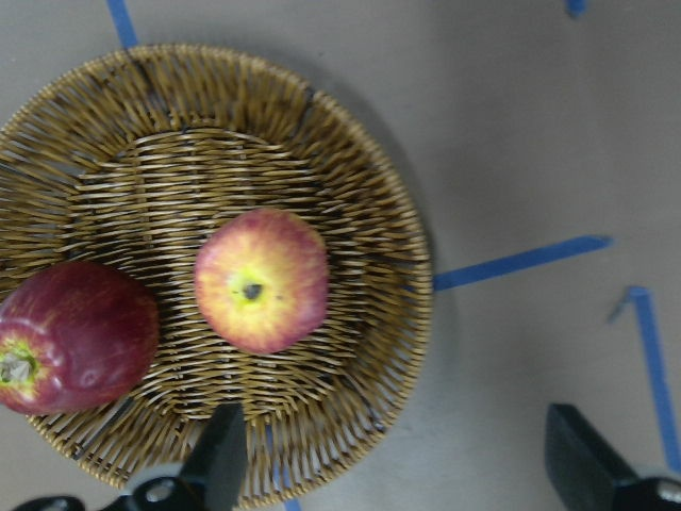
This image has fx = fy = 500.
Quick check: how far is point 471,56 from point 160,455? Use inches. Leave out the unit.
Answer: 12.1
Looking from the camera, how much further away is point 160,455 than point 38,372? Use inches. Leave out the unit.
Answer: 2.6
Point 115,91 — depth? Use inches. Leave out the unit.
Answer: 10.6
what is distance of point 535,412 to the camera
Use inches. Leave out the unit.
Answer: 13.0
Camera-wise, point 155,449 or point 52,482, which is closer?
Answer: point 155,449
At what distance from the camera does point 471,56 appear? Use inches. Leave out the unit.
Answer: 11.4
